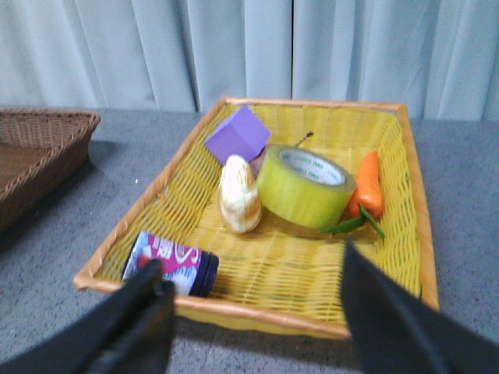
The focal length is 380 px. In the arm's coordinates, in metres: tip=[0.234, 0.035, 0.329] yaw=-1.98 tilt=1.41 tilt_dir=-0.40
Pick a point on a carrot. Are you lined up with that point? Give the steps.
Carrot: at (368, 195)
Going straight down, the gripper lands: below the image
Error right in the image ≈ 0.121 m
Error up in the image ≈ 0.288 m
Image right, in the arm's axes = (cos(yaw), sin(yaw)) = (cos(-1.98), sin(-1.98)) = (-0.398, -0.917)
Image up, in the arm's axes = (-sin(yaw), cos(yaw)) = (0.917, -0.398)
Move = error right * image right + error up * image up = 0.121 * (-0.398, -0.917) + 0.288 * (0.917, -0.398) = (0.216, -0.226) m
Goal = tip + move = (0.234, 0.035) + (0.216, -0.226) = (0.450, -0.191) m
Length of the move = sqrt(0.216^2 + (-0.226)^2) = 0.313 m
Lined up (within 0.02 m)? 0.313 >= 0.02, so no
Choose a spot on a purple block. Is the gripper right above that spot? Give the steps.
Purple block: at (242, 135)
Going straight down, the gripper lands: below the image
Error right in the image ≈ -0.022 m
Error up in the image ≈ 0.385 m
Image right, in the arm's axes = (cos(yaw), sin(yaw)) = (cos(-1.98), sin(-1.98)) = (-0.398, -0.917)
Image up, in the arm's axes = (-sin(yaw), cos(yaw)) = (0.917, -0.398)
Move = error right * image right + error up * image up = -0.022 * (-0.398, -0.917) + 0.385 * (0.917, -0.398) = (0.362, -0.133) m
Goal = tip + move = (0.234, 0.035) + (0.362, -0.133) = (0.596, -0.098) m
Length of the move = sqrt(0.362^2 + (-0.133)^2) = 0.386 m
Lined up (within 0.02 m)? 0.386 >= 0.02, so no
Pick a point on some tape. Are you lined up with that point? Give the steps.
Tape: at (304, 187)
Going straight down, the gripper lands: below the image
Error right in the image ≈ 0.045 m
Error up in the image ≈ 0.263 m
Image right, in the arm's axes = (cos(yaw), sin(yaw)) = (cos(-1.98), sin(-1.98)) = (-0.398, -0.917)
Image up, in the arm's axes = (-sin(yaw), cos(yaw)) = (0.917, -0.398)
Move = error right * image right + error up * image up = 0.045 * (-0.398, -0.917) + 0.263 * (0.917, -0.398) = (0.223, -0.146) m
Goal = tip + move = (0.234, 0.035) + (0.223, -0.146) = (0.457, -0.111) m
Length of the move = sqrt(0.223^2 + (-0.146)^2) = 0.267 m
Lined up (within 0.02 m)? 0.267 >= 0.02, so no
